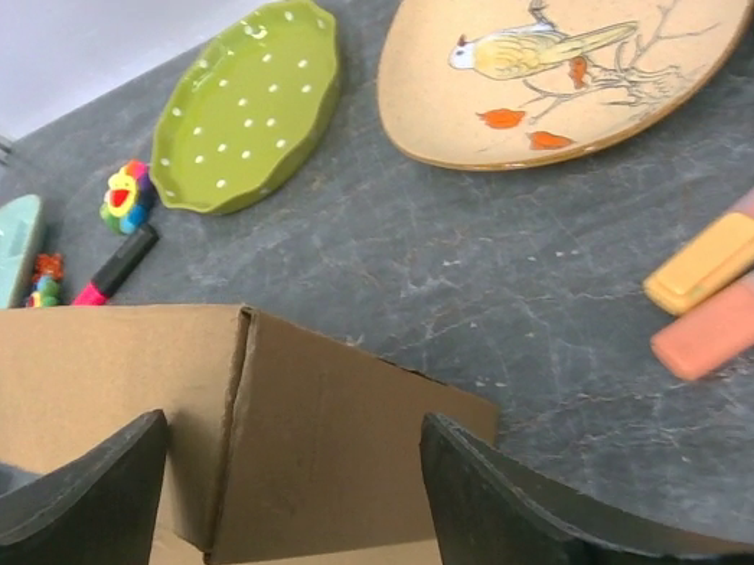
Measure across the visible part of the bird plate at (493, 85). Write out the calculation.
Physical size ≈ 17.6 cm
Edge pixels: (378, 85), (702, 85)
Apparent size = 702 − 378 = 324 px
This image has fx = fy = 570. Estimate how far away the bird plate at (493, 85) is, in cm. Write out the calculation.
Distance from the camera = focal length × physical size / apparent size = 570 × 17.6 / 324 = 31.0 cm
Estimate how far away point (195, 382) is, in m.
0.141
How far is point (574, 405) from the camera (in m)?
0.258
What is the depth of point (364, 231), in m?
0.363
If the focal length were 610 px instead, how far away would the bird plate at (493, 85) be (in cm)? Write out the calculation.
Distance from the camera = focal length × physical size / apparent size = 610 × 17.6 / 324 = 33.1 cm
